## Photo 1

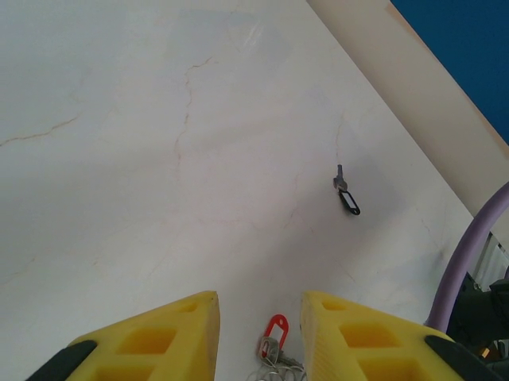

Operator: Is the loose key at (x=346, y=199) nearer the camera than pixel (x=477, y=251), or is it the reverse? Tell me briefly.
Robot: the loose key at (x=346, y=199)
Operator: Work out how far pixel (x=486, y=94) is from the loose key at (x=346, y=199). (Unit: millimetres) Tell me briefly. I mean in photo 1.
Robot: About 407 mm.
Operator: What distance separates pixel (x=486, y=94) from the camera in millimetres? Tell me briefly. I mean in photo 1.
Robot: Close to 607 mm.
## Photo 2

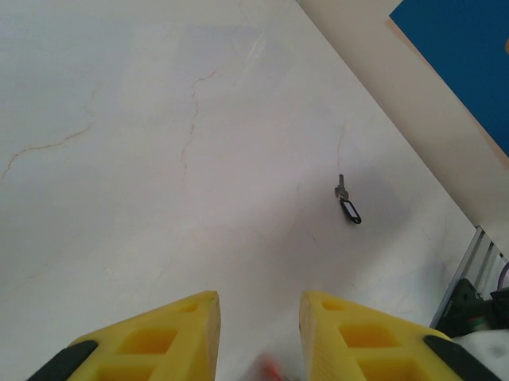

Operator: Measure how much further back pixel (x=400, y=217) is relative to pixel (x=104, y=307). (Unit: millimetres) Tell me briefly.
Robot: Approximately 289 mm.
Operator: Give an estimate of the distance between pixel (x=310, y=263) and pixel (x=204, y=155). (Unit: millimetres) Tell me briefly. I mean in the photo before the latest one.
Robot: approx 180 mm
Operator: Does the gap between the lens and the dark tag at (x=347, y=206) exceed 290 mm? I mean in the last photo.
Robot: Yep
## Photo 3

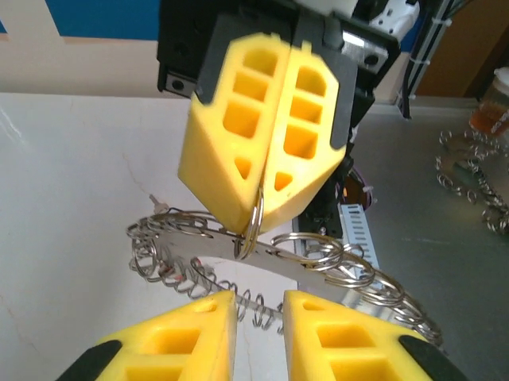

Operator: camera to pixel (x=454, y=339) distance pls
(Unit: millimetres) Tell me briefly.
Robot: Maybe 419 mm.
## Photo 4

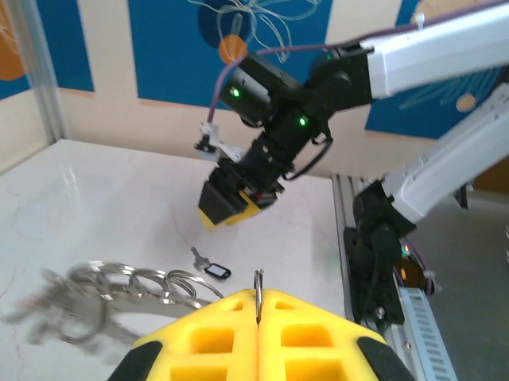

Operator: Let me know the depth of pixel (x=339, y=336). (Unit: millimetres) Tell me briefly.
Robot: 65 mm, roughly.
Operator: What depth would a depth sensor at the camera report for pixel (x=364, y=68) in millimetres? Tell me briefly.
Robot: Approximately 321 mm.
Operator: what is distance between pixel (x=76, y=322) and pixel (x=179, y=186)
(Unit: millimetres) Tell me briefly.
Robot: Around 339 mm, point to point.
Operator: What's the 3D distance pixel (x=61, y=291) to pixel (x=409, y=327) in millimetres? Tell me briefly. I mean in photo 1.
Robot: Looks like 251 mm.
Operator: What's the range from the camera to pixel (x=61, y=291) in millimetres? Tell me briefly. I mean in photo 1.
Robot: Depth: 235 mm.
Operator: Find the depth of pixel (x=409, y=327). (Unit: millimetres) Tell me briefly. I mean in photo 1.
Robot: 67 mm.
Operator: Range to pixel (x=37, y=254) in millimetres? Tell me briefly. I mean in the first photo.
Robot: Looks like 239 mm.
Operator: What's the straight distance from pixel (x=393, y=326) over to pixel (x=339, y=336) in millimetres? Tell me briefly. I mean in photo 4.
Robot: Roughly 437 mm in a straight line.
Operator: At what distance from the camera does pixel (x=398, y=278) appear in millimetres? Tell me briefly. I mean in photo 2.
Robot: It's roughly 457 mm from the lens.
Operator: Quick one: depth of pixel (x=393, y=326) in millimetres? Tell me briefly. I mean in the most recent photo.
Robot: Looks like 431 mm.
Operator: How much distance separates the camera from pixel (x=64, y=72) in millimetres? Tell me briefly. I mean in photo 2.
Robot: 341 mm from the camera.
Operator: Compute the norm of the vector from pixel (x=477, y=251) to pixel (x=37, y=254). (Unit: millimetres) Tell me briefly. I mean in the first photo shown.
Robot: About 708 mm apart.
